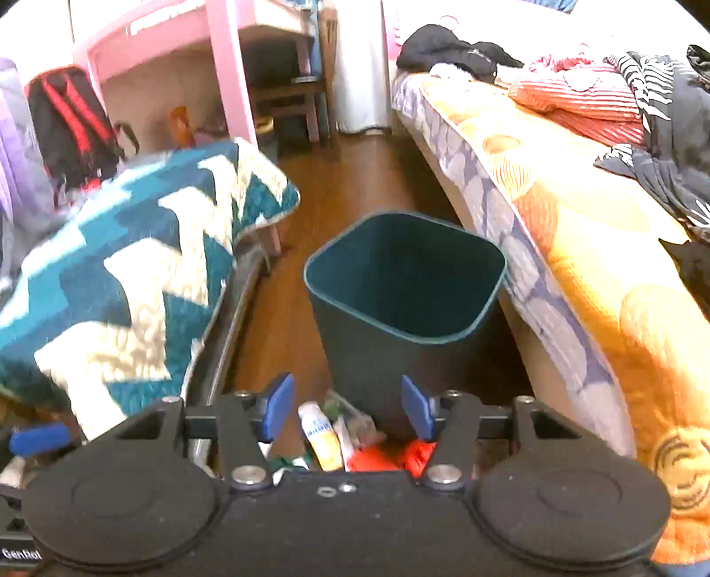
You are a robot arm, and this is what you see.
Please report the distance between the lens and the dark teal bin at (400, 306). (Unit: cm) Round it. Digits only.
59
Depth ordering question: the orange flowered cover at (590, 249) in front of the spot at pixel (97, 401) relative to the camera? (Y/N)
N
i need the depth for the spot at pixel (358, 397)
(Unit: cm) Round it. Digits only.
48
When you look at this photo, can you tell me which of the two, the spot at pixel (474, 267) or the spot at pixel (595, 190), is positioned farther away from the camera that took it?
spot at pixel (474, 267)
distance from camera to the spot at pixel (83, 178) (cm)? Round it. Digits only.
52
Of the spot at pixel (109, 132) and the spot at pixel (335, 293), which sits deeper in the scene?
spot at pixel (109, 132)
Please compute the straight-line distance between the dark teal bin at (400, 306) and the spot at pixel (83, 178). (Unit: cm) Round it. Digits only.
74
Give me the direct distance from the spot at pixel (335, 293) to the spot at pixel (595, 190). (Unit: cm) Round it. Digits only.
40
